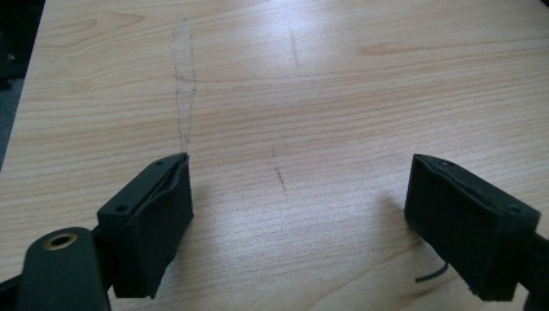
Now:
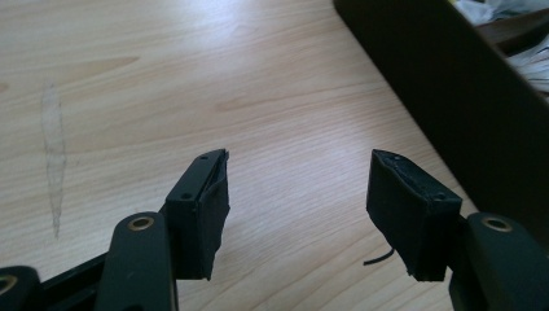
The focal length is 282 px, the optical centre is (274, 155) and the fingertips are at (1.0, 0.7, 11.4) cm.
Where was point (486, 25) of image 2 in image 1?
out of view
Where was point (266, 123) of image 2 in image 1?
[422, 72]
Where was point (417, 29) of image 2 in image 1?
out of view
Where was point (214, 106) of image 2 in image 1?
[358, 49]
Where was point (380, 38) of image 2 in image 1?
out of view
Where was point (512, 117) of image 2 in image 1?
out of view
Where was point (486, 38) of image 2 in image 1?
out of view
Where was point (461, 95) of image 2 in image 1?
out of view
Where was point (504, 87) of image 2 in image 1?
out of view
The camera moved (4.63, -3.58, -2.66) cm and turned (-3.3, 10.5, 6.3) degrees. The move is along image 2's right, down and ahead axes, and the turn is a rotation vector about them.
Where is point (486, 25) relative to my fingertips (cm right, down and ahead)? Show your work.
Match in image 1: out of view, so can't triangulate
Depth by eye: about 15.2 cm
Right of the camera = (x - centre x) * depth / focal length = (486 - 274) * 15.2 / 282 = 11.4 cm
Down from the camera = (y - centre y) * depth / focal length = (25 - 155) * 15.2 / 282 = -7.0 cm
From the fingertips = (right, down, depth) - fingertips = (11.4, -7.0, 15.2) - (1.0, 0.7, 11.4) = (10.4, -7.7, 3.8) cm
Between the fingers? no
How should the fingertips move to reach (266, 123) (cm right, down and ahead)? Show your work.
Match in image 1: (422, 72)
Lens distortion: small
With the camera's turn undone = (422, 72) rotated by (3.3, -10.5, -6.3) degrees = (353, 48)
Disparity in x = 353 - 266 = 87 px
Pixels from centre = 353 - 274 = 79 px
Depth = (focal length * move right - pixels from centre * move ahead) / disparity = (282 * 4.63 - 79 * (-2.66)) / 87 = (1305.66 - (-210.14)) / 87 = 1515.8 / 87 = 17.4 cm
Right of the camera = (x - centre x) * depth / focal length = (266 - 274) * 17.4 / 282 = -0.5 cm
Down from the camera = (y - centre y) * depth / focal length = (123 - 155) * 17.4 / 282 = -2.0 cm
From the fingertips = (right, down, depth) - fingertips = (-0.5, -2.0, 17.4) - (1.0, 0.7, 11.4) = (-1.5, -2.7, 6.0) cm
Between the fingers? no
